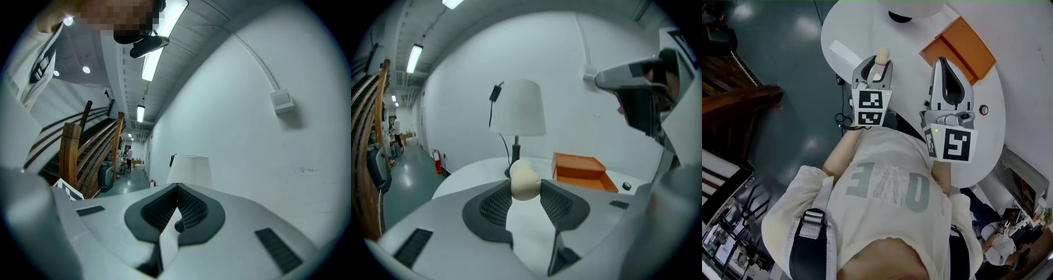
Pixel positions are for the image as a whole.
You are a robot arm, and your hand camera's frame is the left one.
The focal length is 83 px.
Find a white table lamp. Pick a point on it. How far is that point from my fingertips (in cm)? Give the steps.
Where the fingertips would meet: at (171, 180), depth ≈ 10.7 cm
White table lamp: at (188, 170), depth ≈ 26.2 cm
Ahead = object depth - fingertip depth = 26.2 - 10.7 = 15.5 cm
Right of the fingertips ≈ 4.6 cm
Down from the fingertips ≈ 4.2 cm
Straight-line distance = sqrt(ahead^2 + right^2 + down^2) = sqrt(15.5^2 + 4.6^2 + 4.2^2) = 16.7 cm
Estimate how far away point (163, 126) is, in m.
1.847
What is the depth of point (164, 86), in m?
1.658
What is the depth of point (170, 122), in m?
1.408
